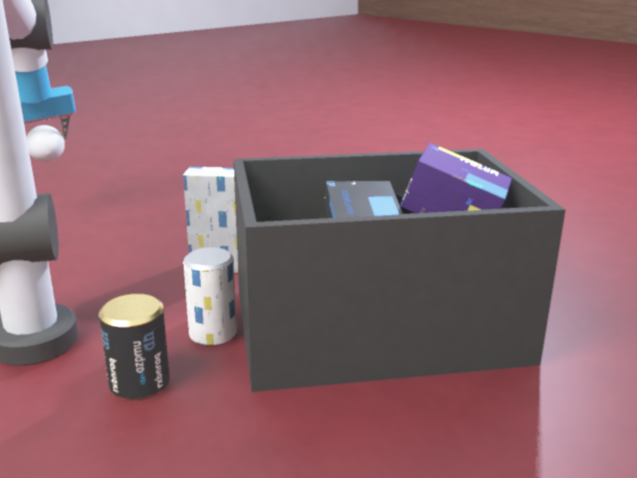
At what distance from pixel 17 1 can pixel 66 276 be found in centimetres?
43.1

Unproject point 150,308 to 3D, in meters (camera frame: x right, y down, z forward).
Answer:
(-0.198, 0.082, 0.818)

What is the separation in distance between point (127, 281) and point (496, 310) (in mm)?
591

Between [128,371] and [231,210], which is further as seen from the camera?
[231,210]

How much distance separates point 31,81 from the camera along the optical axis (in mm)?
1155

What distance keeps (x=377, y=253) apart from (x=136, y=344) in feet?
0.978

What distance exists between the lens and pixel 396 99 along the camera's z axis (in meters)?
2.401

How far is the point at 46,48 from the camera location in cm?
112.3

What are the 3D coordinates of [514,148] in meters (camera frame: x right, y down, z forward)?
(0.523, -0.240, 1.844)

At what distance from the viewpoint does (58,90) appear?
4.010 feet

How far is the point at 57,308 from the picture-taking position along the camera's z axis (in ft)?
3.177

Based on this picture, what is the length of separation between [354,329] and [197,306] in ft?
0.726

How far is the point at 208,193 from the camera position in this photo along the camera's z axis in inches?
43.32

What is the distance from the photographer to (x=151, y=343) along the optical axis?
2.660 ft

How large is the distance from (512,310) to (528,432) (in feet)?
0.505

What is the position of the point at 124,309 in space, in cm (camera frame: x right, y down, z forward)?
(-22.8, 8.3, 81.6)

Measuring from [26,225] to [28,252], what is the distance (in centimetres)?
3.5

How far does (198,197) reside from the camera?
1.104 meters

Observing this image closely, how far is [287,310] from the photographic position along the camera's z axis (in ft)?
2.668

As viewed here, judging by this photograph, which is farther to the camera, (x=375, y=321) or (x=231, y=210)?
(x=231, y=210)
